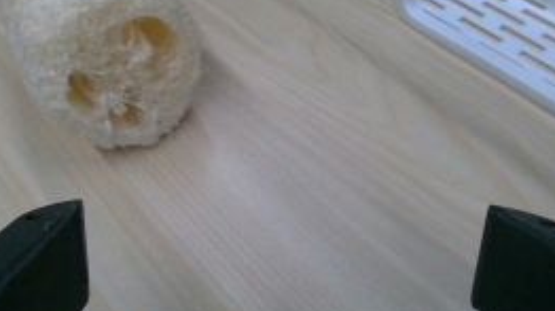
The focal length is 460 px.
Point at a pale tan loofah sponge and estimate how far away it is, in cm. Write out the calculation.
Pixel: (98, 28)
Edges: (9, 41), (200, 41)
Size in the image = 200 - 9 = 191 px
Physical size ~ 6.6 cm
Depth = focal length * physical size / size in the image = 460 * 6.6 / 191 = 15.9 cm
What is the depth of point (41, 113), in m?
0.20
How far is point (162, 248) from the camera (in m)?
0.16
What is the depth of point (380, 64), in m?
0.20
